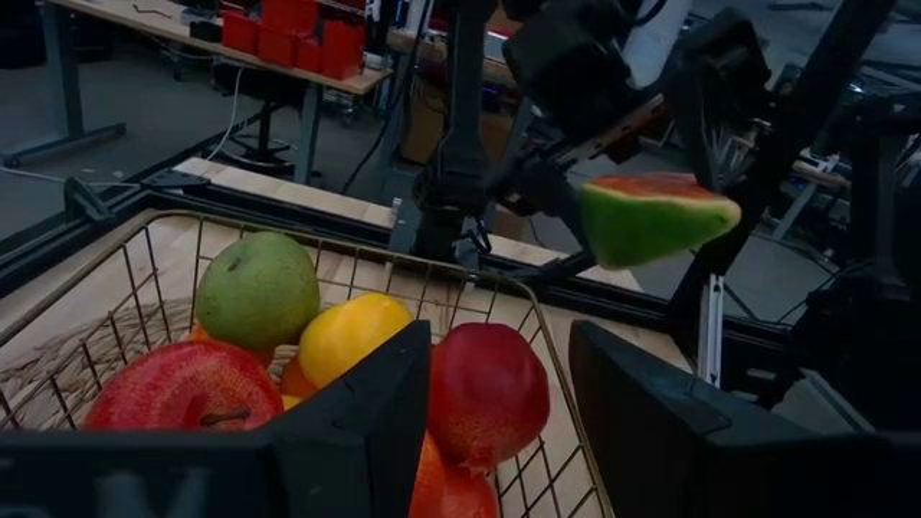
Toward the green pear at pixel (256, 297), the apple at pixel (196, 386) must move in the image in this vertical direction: up.
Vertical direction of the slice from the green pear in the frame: up
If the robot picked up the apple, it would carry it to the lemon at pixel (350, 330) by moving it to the right in the frame.
